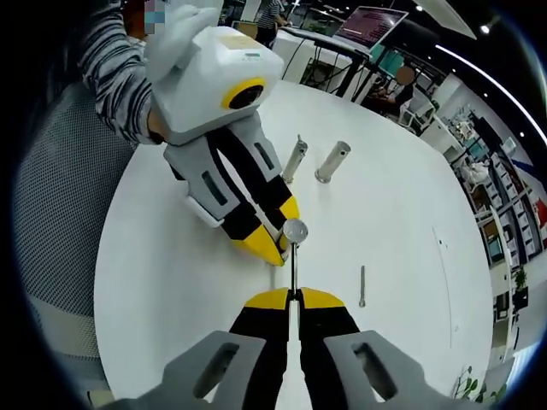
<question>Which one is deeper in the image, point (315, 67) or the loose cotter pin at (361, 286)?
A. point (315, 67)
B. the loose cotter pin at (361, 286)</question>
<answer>A</answer>
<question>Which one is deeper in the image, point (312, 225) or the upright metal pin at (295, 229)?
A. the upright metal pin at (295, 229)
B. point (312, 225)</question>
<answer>B</answer>
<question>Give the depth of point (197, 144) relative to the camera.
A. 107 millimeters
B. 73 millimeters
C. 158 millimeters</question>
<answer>A</answer>
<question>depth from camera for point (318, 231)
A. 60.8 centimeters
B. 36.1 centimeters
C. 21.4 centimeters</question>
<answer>C</answer>
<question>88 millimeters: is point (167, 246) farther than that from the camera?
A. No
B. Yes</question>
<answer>B</answer>
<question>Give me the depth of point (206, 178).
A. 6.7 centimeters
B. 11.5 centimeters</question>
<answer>B</answer>
